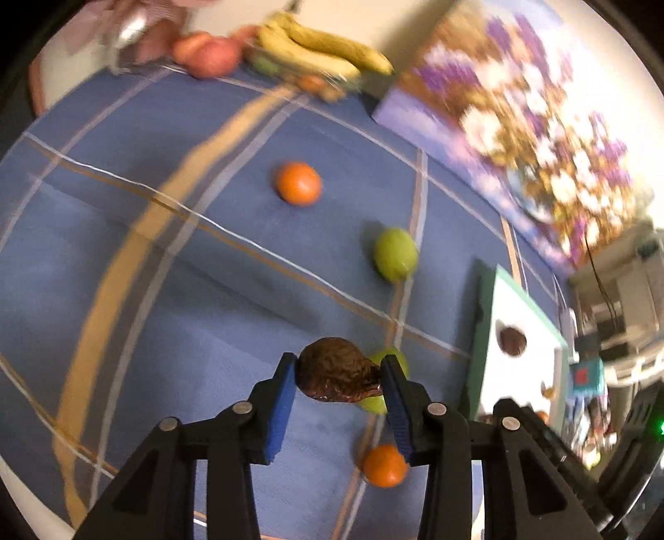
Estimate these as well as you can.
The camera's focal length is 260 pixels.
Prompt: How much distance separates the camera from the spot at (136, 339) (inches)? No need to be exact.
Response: The estimated depth of the spot at (136, 339) from the camera is 5 in.

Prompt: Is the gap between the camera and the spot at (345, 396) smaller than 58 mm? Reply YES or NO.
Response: NO.

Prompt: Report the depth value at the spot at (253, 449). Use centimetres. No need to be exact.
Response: In this image, the depth of the spot at (253, 449) is roughly 6 cm.

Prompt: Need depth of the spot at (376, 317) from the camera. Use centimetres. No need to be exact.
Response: The spot at (376, 317) has a depth from the camera of 22 cm.

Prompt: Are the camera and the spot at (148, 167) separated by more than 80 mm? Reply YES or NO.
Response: YES.

